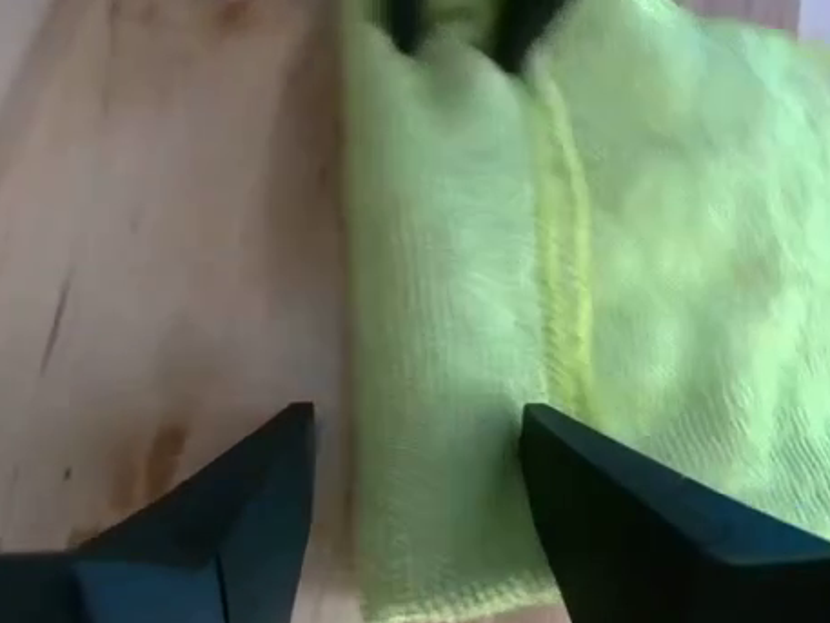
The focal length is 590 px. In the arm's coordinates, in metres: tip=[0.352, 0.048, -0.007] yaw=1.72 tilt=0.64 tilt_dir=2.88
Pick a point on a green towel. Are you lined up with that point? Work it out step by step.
Green towel: at (643, 215)
Going straight down, the gripper lands at: (423, 430)
Error right in the picture ≈ 0.055 m
Error up in the picture ≈ 0.050 m
Picture right, in the arm's axes = (cos(yaw), sin(yaw)) = (cos(1.72), sin(1.72)) = (-0.149, 0.989)
Picture up, in the arm's axes = (-sin(yaw), cos(yaw)) = (-0.989, -0.149)
Move = error right * picture right + error up * picture up = 0.055 * (-0.149, 0.989) + 0.050 * (-0.989, -0.149) = (-0.058, 0.047) m
Goal = tip + move = (0.352, 0.048) + (-0.058, 0.047) = (0.294, 0.095) m
Distance to move = sqrt((-0.058)^2 + 0.047^2) = 0.075 m
Lined up (within 0.02 m)? 0.075 >= 0.02, so no
